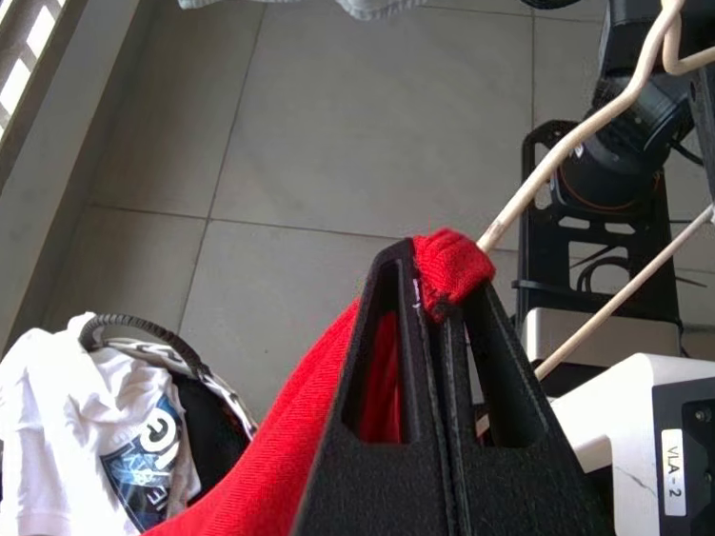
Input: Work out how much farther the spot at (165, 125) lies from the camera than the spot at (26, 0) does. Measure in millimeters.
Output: about 219 millimeters
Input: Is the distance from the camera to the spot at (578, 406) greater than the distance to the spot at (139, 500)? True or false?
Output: false
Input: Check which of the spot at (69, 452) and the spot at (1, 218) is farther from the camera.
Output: the spot at (1, 218)
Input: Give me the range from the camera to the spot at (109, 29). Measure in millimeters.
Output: about 1218 millimeters
